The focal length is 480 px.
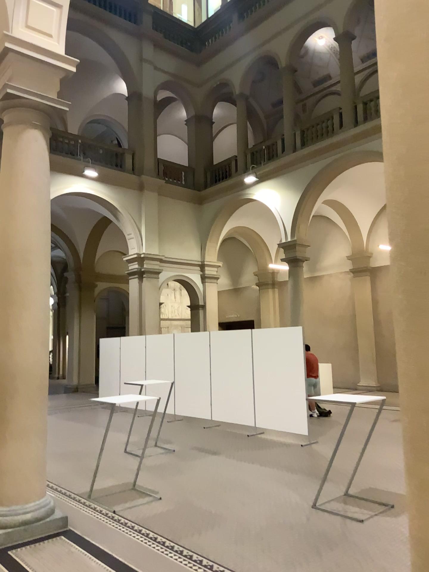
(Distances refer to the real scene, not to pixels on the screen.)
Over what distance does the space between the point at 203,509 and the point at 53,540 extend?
1.41m

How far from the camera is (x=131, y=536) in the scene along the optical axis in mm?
4098

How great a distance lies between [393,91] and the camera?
159 centimetres

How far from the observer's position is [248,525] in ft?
14.2

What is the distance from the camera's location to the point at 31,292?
15.2 ft

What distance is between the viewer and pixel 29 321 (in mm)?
4559

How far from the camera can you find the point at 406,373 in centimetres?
146

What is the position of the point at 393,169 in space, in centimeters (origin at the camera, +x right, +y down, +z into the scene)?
(60, -36, 158)

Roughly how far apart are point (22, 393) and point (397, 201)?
3979 millimetres

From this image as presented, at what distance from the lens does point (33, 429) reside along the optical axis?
177 inches

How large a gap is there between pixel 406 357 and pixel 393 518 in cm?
371

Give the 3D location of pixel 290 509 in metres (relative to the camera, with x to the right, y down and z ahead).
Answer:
(0.76, 2.27, 4.69)

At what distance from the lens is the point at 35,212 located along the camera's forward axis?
4.80m

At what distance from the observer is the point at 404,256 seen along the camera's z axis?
1.48 meters

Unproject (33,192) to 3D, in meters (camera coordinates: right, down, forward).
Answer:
(-1.82, -0.89, 4.81)
